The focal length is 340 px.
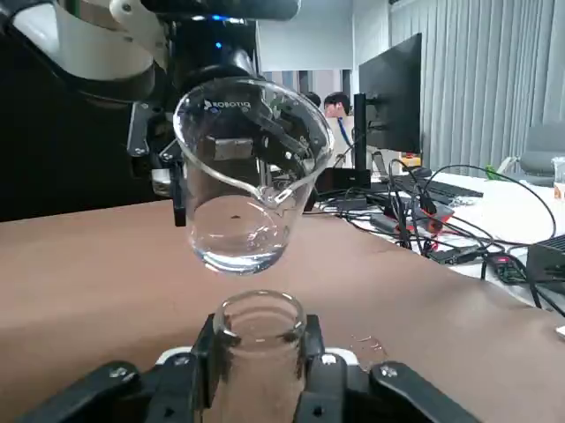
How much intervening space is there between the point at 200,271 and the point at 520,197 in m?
0.820

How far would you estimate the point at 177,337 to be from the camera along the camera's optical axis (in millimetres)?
404

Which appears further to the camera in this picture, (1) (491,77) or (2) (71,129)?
(1) (491,77)

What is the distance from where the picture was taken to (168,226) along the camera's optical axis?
0.919 metres

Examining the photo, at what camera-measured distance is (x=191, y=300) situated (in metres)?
0.491

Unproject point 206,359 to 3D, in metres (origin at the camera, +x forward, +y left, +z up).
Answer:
(0.120, 0.027, -0.052)

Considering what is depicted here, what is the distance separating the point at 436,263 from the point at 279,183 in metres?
0.452

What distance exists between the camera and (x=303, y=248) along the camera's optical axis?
0.672 m

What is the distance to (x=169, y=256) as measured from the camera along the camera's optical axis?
2.241ft

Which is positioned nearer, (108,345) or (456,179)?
(108,345)

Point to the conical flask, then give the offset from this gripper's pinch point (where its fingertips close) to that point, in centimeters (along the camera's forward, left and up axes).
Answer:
[258, 392], offset (-2.5, 0.1, -1.5)

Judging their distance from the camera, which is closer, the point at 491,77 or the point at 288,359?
the point at 288,359

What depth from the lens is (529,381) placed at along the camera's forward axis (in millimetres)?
298

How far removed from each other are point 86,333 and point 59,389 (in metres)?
0.102

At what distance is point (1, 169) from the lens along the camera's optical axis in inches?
42.30

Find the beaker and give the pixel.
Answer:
(252, 176)

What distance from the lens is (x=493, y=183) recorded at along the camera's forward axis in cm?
106.5

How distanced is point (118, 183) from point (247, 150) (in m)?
1.137

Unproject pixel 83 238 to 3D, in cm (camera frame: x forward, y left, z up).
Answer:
(85.3, 50.3, -6.4)
